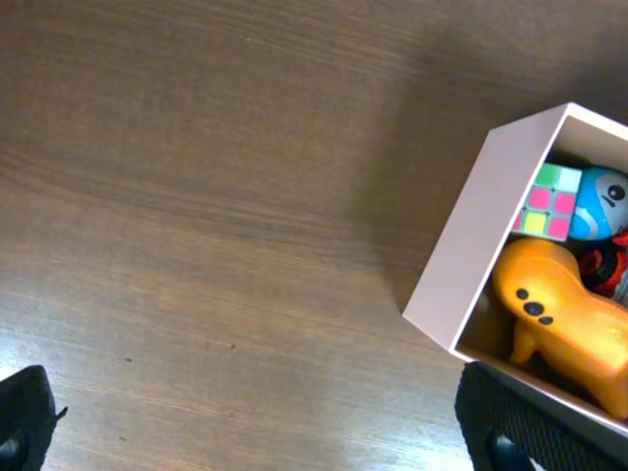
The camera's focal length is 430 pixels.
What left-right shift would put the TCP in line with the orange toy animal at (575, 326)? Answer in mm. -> Right: 239 mm
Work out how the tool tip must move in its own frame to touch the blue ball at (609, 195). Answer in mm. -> Right: 269 mm, then down: 42 mm, then forward: 236 mm
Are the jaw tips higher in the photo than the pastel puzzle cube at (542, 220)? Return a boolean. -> False
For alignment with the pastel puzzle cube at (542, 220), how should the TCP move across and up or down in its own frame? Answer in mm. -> Right: 219 mm, then down: 61 mm
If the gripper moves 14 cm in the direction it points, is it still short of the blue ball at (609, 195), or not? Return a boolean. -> True
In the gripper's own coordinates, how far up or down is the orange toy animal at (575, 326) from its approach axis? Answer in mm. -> Down: 131 mm
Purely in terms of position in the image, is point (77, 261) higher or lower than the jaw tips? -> Higher
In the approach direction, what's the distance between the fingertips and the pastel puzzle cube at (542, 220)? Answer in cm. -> 23.1 cm
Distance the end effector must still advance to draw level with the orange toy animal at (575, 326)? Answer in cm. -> 18.8 cm
